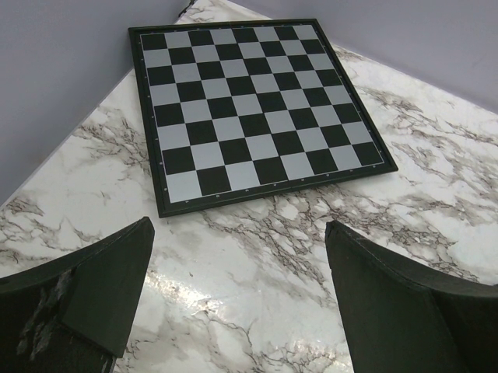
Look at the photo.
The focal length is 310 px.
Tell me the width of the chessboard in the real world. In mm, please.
313
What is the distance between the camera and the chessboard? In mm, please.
419
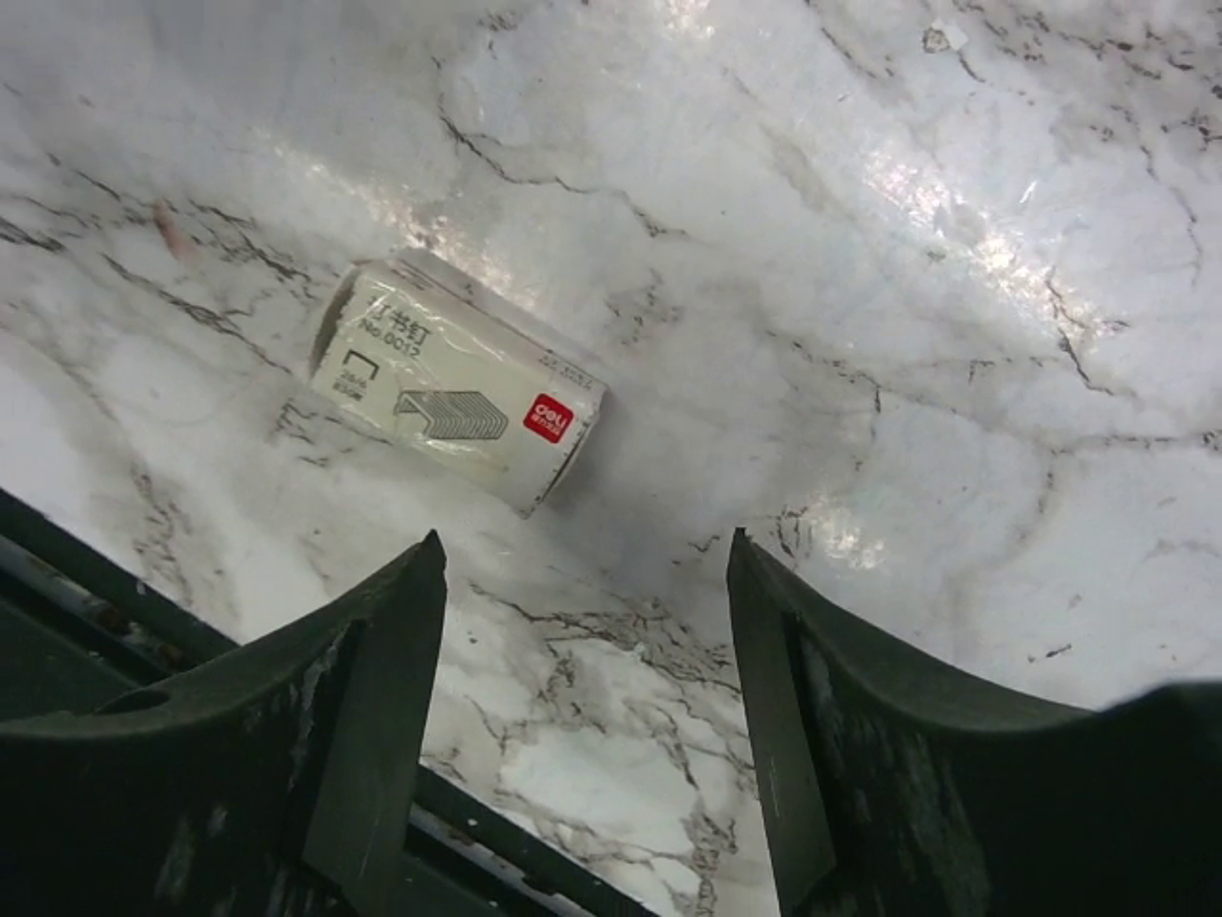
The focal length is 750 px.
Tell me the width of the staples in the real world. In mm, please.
38
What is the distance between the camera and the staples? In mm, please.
153
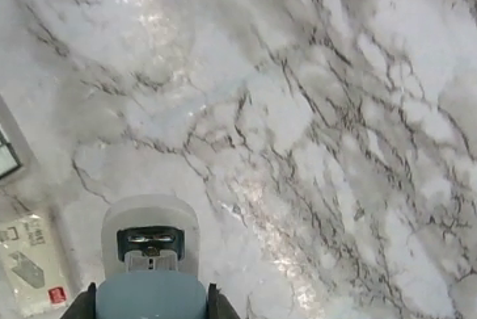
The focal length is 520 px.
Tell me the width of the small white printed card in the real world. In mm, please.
31
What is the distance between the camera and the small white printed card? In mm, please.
272
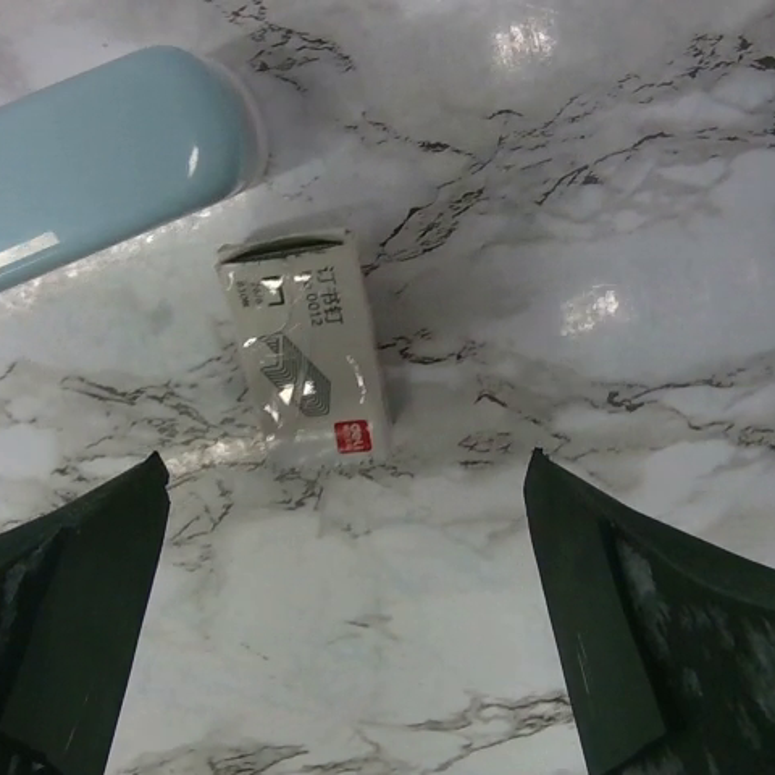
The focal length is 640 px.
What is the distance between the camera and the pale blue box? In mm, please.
110
